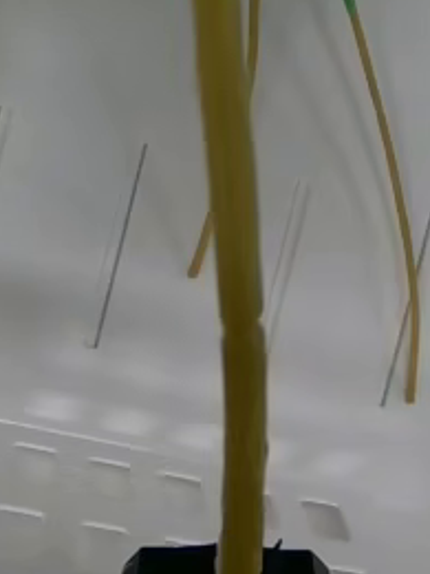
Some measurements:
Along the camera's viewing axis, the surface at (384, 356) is 12.9 in out.
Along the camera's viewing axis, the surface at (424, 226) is 12.5 in out.
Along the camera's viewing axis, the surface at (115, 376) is 12.5 in out.
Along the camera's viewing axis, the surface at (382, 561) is 11.7 in out.
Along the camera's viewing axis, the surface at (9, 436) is 12.3 in out.
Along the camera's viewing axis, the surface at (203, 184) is 12.1 in out.
